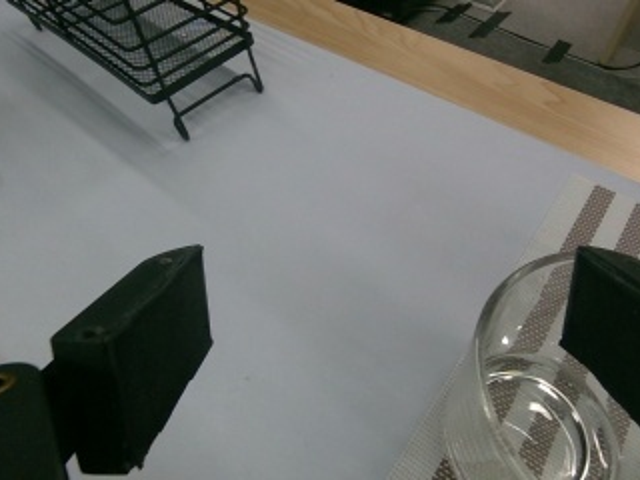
striped mat in view ... Yes
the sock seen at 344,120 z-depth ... Sock not visible
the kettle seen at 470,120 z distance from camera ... Not in the image
